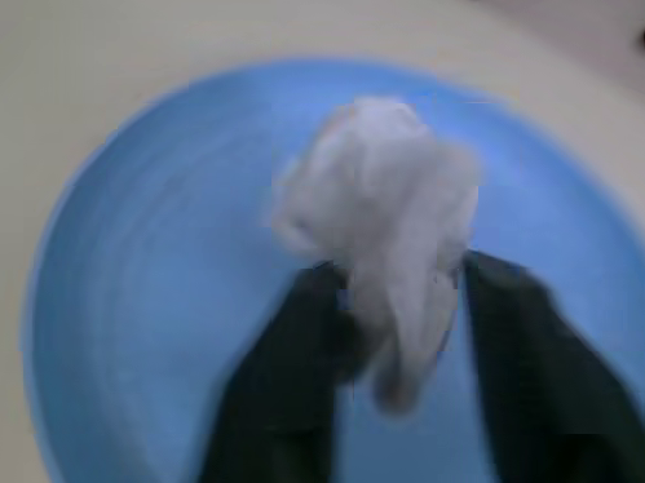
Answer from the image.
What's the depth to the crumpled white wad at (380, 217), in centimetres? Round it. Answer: roughly 9 cm
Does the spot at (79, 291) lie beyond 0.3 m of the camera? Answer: no
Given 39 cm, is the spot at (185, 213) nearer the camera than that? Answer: yes
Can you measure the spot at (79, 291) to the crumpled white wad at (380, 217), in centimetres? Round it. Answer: roughly 10 cm
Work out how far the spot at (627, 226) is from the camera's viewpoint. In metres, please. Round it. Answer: roughly 0.21 m
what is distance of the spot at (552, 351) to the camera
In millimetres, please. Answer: roughly 66 mm
